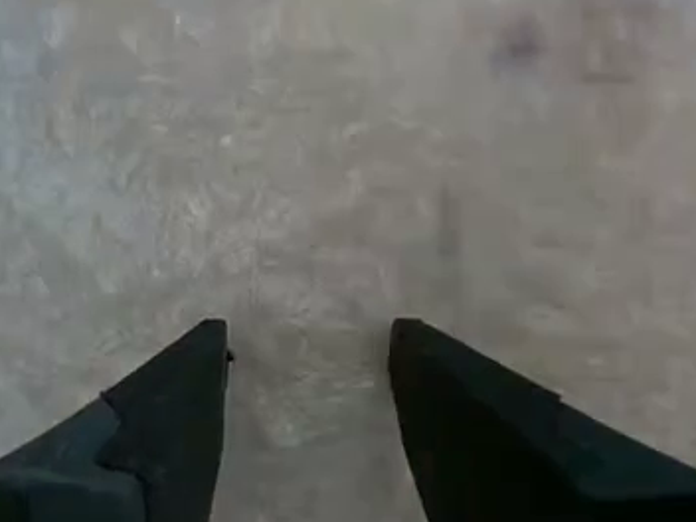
(1) Depth reading at pixel [18, 254]? Reply in plain English.
Solution: In camera coordinates, pixel [18, 254] has a depth of 120mm.
(2) In this photo, does pixel [103, 252] lie less than 200mm from the point the shot was taken from? (Y/N)
Solution: Y
(3) Report the depth value at pixel [685, 412]. Reply in plain English.
Solution: Pixel [685, 412] has a depth from the camera of 120mm.
(4) Estimate the camera's range to pixel [530, 311]. Reply in plain English.
Solution: Looking through the camera, pixel [530, 311] is about 121mm away.
(5) What's the range from the camera to pixel [246, 347]? Reply in plain English.
Solution: In camera coordinates, pixel [246, 347] has a depth of 120mm.
